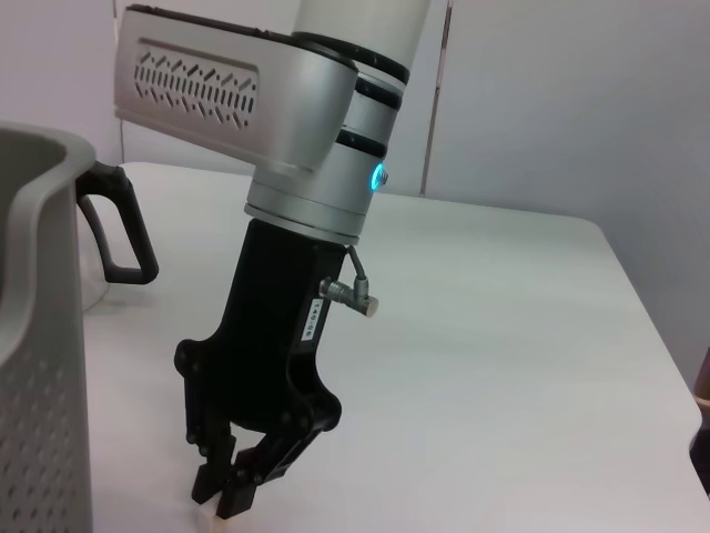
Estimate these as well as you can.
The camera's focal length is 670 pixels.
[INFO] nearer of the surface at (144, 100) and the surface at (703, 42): The surface at (144, 100).
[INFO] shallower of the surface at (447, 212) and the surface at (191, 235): The surface at (191, 235).
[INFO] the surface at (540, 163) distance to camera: 81.5 cm.
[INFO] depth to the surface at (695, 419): 46.5 cm.
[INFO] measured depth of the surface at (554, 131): 79.7 cm.
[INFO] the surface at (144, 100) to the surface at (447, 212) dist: 56.6 cm.
